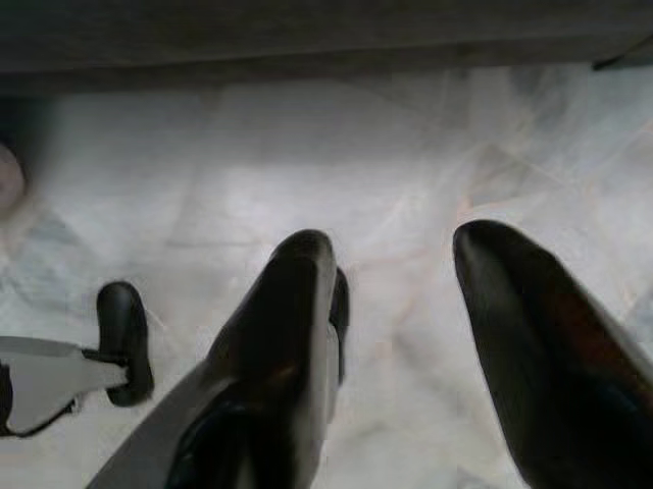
Q1. Determine whether the point at (103, 23) is located at a distance greater than 55 centimetres from the camera. True or false?
A1. False

Q2. Depth estimate for the point at (241, 273), please.
A2. 61.7 centimetres

Q3. Which of the point at (64, 386) and the point at (487, 227) is at the front, depth-wise?
A3. The point at (487, 227)

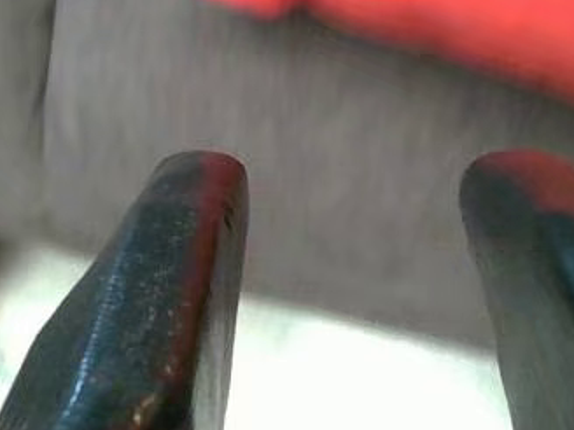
Q4. Determine whether the point at (112, 83) is located at a distance greater than 10 centimetres from the camera. True or false?
A4. True

Q5. Depth estimate for the point at (441, 145), please.
A5. 26.2 centimetres

Q6. Which of the point at (483, 240) and the point at (371, 76) is at the front, depth-wise?
A6. The point at (483, 240)

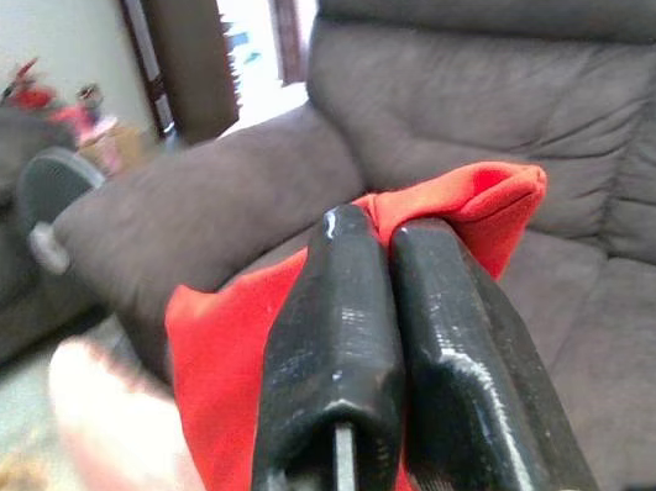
Q7. Determine whether the point at (30, 439) is located at a distance greater than 200 centimetres from the camera. True or false?
A7. False

Q8. Depth estimate for the point at (571, 198), please.
A8. 80.0 centimetres

Q9. Which of the point at (414, 249) and the point at (517, 98) is at the front, depth-wise?
A9. The point at (414, 249)

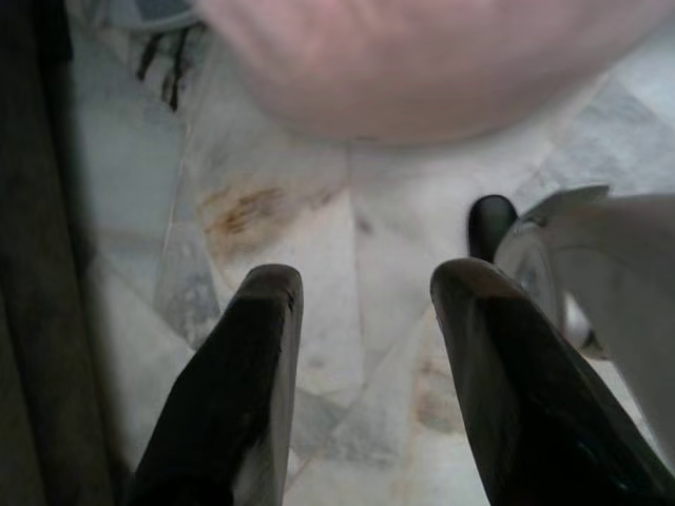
Q10. Determine whether the point at (214, 63) is located at a distance greater than 34 centimetres from the camera. True or false?
A10. True

Q11. Depth estimate for the point at (105, 357), please.
A11. 77.0 centimetres

Q12. Which of the point at (247, 286) and the point at (162, 235) is at the front, depth-wise?
A12. The point at (247, 286)

